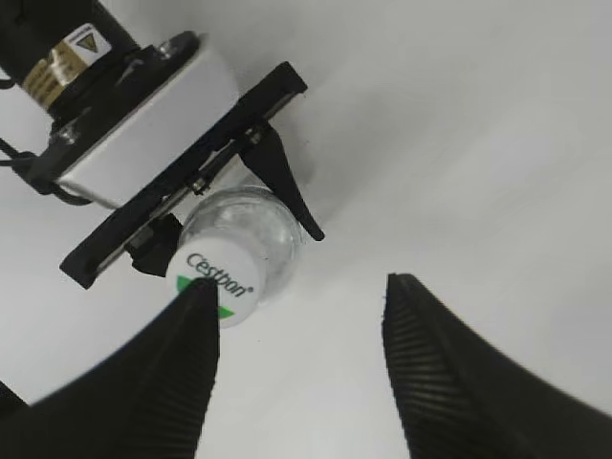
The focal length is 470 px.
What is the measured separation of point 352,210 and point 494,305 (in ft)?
0.389

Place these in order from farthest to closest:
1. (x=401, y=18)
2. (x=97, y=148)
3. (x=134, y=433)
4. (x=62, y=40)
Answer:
1. (x=401, y=18)
2. (x=62, y=40)
3. (x=97, y=148)
4. (x=134, y=433)

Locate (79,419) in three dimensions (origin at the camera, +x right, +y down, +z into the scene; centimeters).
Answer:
(-3.1, 2.8, 6.4)

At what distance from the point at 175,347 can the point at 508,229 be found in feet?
0.944

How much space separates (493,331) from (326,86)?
0.206m

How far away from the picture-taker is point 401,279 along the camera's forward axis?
0.372 feet

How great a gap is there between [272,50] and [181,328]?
26.4 centimetres

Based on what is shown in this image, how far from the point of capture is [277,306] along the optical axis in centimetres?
33.2

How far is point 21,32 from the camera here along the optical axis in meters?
0.210

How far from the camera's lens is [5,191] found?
32.3cm

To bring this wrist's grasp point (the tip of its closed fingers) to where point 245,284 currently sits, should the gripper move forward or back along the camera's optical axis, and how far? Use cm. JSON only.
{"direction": "forward", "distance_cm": 3.5}

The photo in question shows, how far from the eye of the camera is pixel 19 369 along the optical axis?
1.102ft

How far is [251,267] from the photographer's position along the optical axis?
157 millimetres

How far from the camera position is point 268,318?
333mm

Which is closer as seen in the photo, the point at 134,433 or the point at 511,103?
the point at 134,433

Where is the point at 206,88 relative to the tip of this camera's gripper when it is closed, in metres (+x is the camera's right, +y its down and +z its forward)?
(-0.036, -0.070, 0.050)

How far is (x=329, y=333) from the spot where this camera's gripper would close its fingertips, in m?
0.222

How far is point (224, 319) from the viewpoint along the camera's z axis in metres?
0.157

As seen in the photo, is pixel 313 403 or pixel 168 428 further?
pixel 313 403

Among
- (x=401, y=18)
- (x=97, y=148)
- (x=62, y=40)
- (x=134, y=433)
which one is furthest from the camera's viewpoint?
(x=401, y=18)

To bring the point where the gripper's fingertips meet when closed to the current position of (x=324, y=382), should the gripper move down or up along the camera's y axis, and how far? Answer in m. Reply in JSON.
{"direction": "down", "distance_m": 0.097}

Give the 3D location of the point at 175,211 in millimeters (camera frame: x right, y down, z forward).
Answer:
(-92, 0, 324)

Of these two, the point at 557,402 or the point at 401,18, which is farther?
the point at 401,18

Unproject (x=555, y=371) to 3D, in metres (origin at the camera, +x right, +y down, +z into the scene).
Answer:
(0.172, 0.112, 0.330)

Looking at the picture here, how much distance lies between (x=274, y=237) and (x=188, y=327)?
0.133 meters

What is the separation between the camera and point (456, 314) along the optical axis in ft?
1.083
